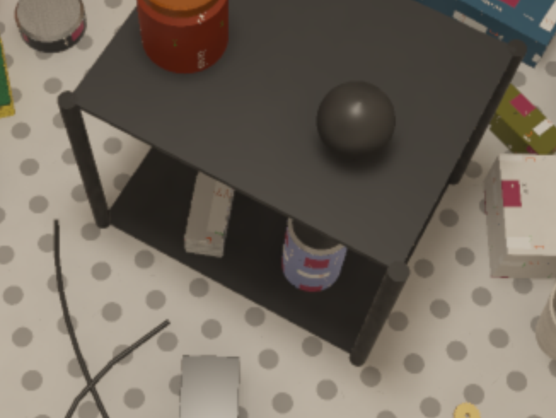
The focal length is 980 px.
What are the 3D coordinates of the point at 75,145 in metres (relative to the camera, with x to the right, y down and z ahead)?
(-0.192, -0.060, 0.927)

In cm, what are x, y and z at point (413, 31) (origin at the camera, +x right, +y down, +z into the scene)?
(12.5, -16.4, 91.1)

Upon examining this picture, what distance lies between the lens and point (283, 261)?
3.519 feet

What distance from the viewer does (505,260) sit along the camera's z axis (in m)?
1.064

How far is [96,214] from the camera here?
1078 millimetres

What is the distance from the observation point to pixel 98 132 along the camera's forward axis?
1.166 meters

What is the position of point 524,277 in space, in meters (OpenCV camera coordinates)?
(0.277, 0.077, 1.113)

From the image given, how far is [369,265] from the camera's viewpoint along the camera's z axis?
110.7 cm

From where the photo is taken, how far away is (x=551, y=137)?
1.146 meters

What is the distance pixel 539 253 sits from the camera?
3.444 feet

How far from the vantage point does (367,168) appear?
0.852 metres

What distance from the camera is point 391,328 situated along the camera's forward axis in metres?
1.086
